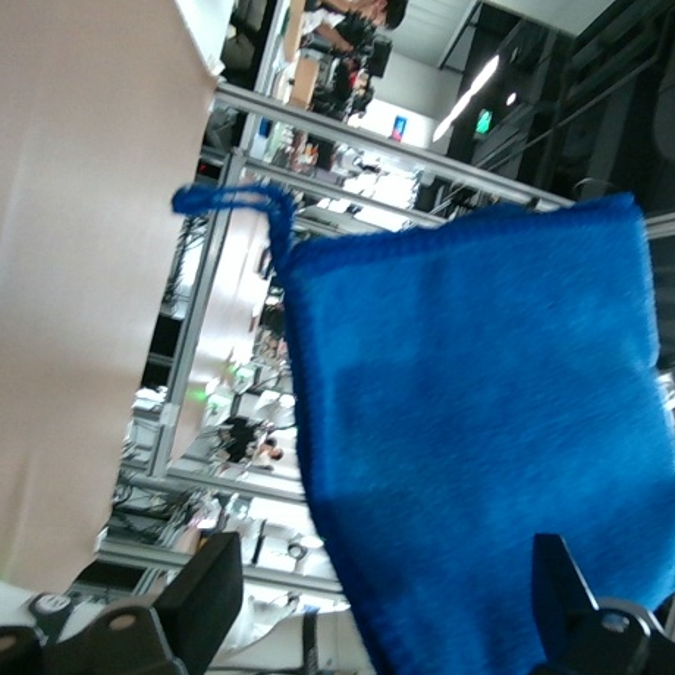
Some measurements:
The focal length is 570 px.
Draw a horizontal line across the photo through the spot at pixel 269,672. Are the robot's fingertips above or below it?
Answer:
Above.
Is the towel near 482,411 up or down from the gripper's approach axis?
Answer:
Up.
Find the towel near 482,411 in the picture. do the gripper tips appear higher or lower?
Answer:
Lower.
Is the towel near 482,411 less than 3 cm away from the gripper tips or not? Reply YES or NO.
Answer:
NO.
